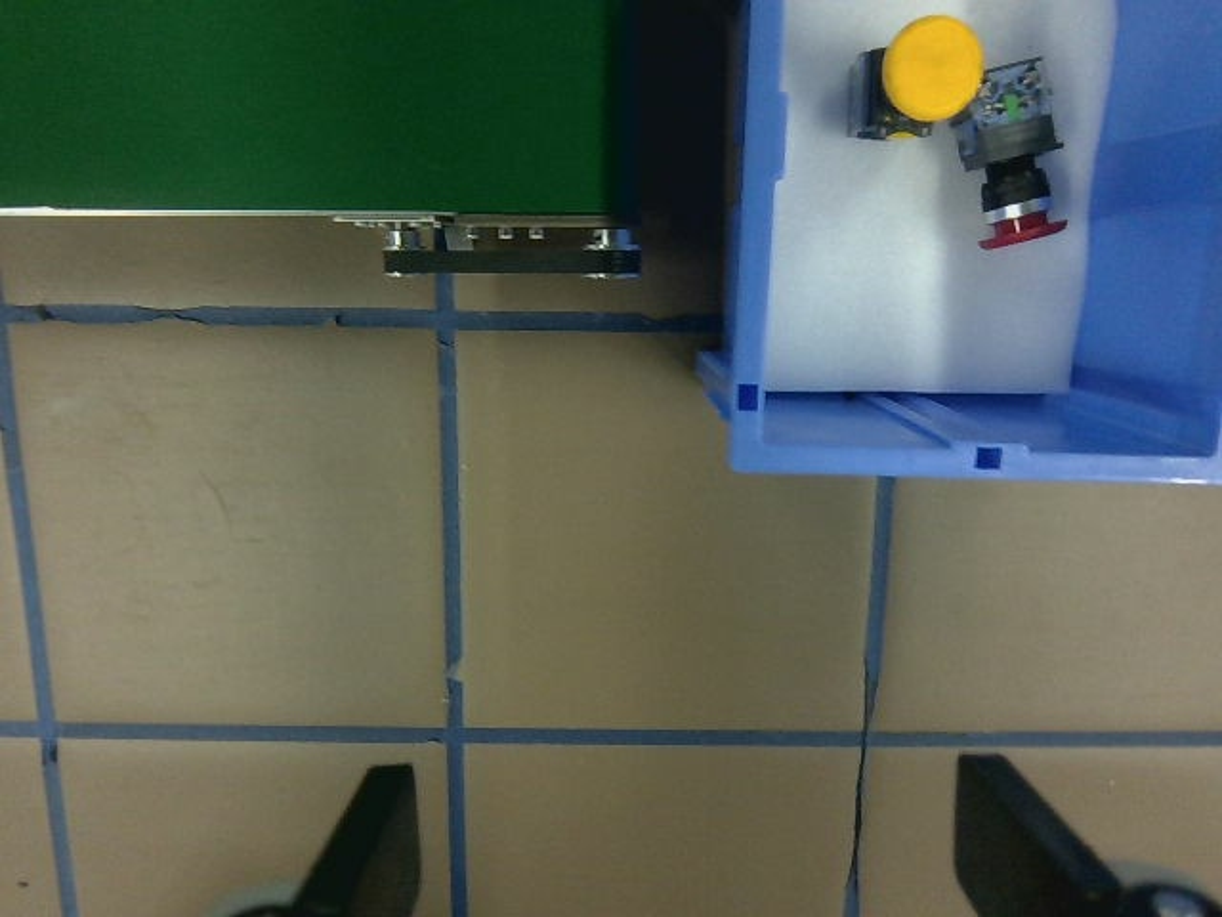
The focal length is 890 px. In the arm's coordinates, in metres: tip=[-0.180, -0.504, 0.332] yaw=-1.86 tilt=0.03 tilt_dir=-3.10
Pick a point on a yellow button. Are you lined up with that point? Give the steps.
Yellow button: at (936, 58)
Spot straight below the gripper: (632, 479)
Error right in the image ≈ 0.118 m
Error up in the image ≈ 0.181 m
Image right, in the arm's axes = (cos(yaw), sin(yaw)) = (cos(-1.86), sin(-1.86)) = (-0.285, -0.958)
Image up, in the arm's axes = (-sin(yaw), cos(yaw)) = (0.958, -0.285)
Move = error right * image right + error up * image up = 0.118 * (-0.285, -0.958) + 0.181 * (0.958, -0.285) = (0.140, -0.165) m
New position = tip + move = (-0.180, -0.504) + (0.140, -0.165) = (-0.040, -0.669) m
Distance to move = sqrt(0.140^2 + (-0.165)^2) = 0.216 m
Lined up (within 0.02 m)? 0.216 >= 0.02, so no
